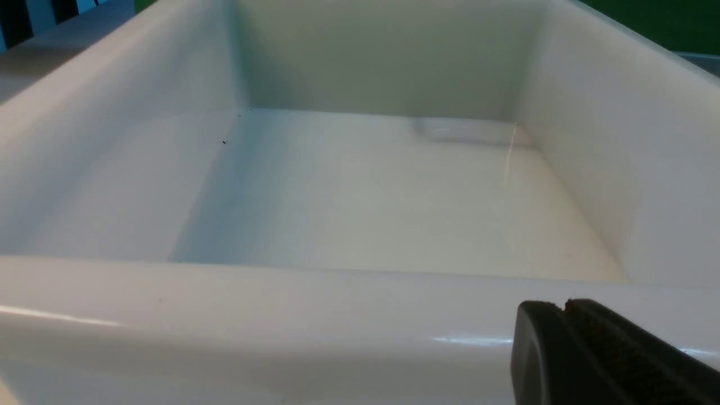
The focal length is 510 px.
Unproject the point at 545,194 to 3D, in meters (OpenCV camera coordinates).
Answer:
(0.171, -0.013, 0.473)

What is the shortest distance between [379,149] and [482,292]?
0.379 m

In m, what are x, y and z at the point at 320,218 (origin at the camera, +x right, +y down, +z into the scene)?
(-0.033, 0.008, 0.409)

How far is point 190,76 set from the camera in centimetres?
40.2

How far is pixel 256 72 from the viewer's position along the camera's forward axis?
56.0cm

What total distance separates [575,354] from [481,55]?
0.515 metres

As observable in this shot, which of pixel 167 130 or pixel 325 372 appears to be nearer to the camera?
pixel 325 372

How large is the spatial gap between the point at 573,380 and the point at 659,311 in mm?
82

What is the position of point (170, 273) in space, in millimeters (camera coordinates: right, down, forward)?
(-58, 19, 153)

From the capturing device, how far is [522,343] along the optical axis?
110 mm

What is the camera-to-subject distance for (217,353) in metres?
0.140

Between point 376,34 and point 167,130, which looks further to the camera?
point 376,34

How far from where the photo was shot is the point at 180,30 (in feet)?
1.254

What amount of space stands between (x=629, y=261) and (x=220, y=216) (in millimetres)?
313

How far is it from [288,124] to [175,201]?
20.7 cm

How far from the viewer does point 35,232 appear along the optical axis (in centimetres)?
21.3

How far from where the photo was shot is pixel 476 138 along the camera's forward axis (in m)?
0.561

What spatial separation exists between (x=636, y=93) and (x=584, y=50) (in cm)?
10.2

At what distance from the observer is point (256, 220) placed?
40.1cm

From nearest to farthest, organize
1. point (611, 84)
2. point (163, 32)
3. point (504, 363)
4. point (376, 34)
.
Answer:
point (504, 363), point (163, 32), point (611, 84), point (376, 34)

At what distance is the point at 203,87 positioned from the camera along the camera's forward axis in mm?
436

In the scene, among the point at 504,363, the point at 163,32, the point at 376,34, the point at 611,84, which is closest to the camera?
the point at 504,363

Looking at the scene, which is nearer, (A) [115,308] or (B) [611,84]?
(A) [115,308]
